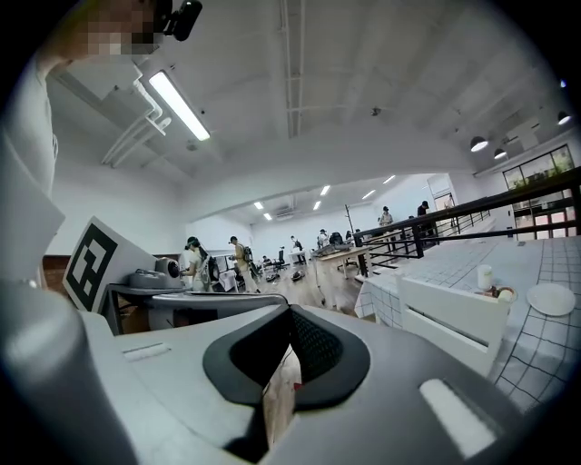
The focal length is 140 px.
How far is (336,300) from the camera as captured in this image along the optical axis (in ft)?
6.857

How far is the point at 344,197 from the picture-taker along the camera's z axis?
4536 mm

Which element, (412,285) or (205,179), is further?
(205,179)

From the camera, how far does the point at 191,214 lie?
2.627 m

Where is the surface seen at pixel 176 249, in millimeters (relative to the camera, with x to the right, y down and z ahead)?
(-2281, 270, 2279)

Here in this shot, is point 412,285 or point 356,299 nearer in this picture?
point 412,285

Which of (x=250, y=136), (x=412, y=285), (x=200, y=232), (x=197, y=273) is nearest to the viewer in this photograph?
(x=412, y=285)

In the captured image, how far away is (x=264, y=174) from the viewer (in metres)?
2.616

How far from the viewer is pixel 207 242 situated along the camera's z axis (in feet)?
10.614

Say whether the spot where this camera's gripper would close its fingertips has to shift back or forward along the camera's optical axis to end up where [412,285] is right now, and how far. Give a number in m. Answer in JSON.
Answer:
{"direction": "forward", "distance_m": 0.219}

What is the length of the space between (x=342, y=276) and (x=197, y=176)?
4205mm

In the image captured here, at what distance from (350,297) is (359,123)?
3755 mm

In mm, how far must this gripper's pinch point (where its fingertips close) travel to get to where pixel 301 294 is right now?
2771

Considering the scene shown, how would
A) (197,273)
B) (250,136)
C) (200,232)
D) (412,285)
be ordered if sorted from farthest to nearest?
(200,232) > (250,136) > (197,273) > (412,285)

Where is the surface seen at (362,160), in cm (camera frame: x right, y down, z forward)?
(156.7, -164.1, 255.8)

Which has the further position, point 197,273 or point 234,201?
point 234,201

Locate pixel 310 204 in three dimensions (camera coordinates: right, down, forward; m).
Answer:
(0.668, -1.061, 4.597)

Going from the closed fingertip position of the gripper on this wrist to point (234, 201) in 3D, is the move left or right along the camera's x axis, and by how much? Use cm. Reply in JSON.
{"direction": "left", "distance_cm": 112.7}

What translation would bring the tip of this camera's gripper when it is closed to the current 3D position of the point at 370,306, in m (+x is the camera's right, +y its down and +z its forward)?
(0.460, 0.346, 0.553)

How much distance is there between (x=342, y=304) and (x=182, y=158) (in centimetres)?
389.5

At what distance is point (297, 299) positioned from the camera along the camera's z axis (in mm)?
2470

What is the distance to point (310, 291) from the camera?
8.898ft

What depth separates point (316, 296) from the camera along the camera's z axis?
236.8cm

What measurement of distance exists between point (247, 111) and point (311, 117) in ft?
4.348

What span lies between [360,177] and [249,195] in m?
2.347

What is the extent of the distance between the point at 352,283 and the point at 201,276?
8.934 feet

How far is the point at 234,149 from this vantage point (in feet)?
8.479
